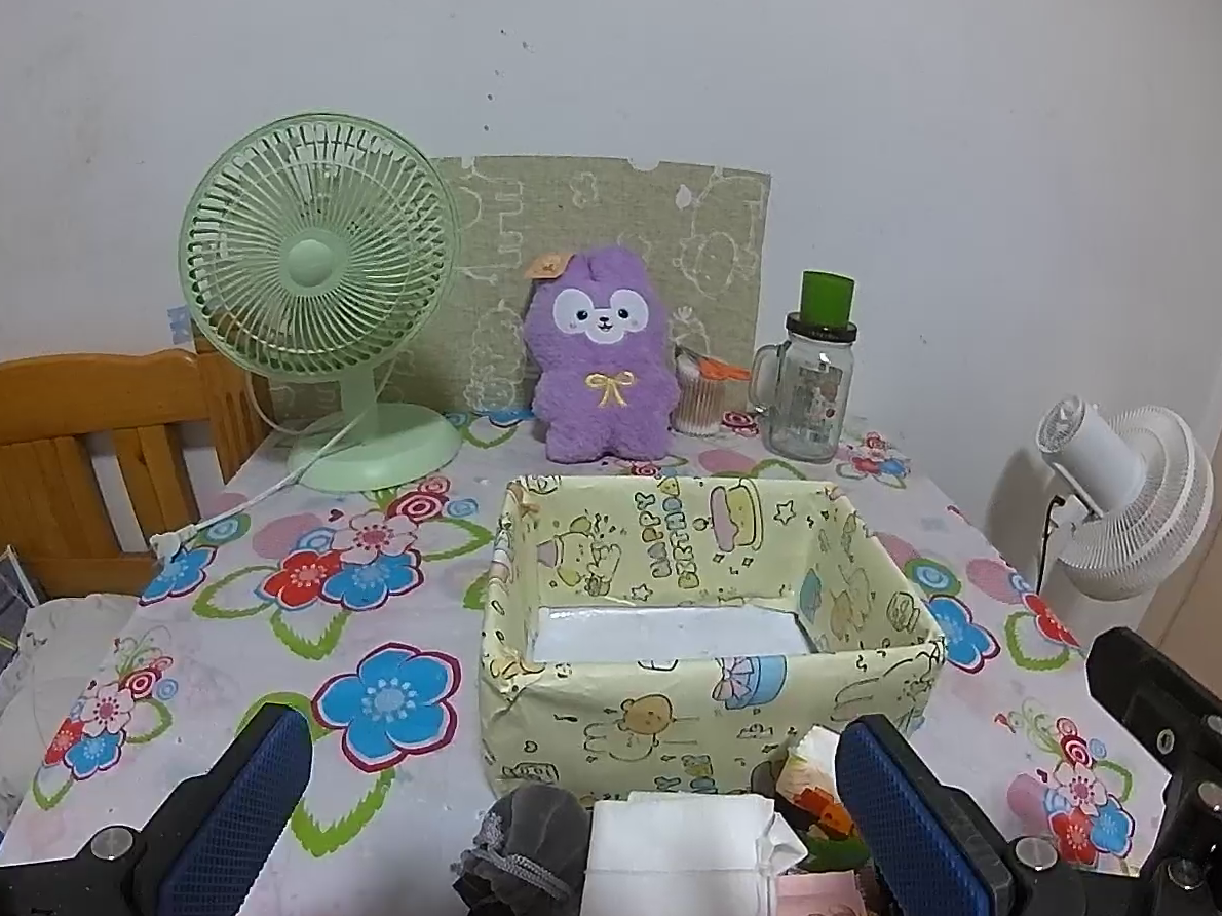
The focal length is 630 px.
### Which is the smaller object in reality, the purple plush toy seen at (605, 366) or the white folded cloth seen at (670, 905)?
white folded cloth

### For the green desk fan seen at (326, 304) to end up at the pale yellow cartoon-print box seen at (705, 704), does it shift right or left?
right

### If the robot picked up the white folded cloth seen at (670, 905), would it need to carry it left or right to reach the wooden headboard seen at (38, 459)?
left

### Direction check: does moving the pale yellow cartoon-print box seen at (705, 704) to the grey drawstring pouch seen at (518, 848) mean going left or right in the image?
left

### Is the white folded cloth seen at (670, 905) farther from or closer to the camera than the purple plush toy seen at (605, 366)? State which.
closer

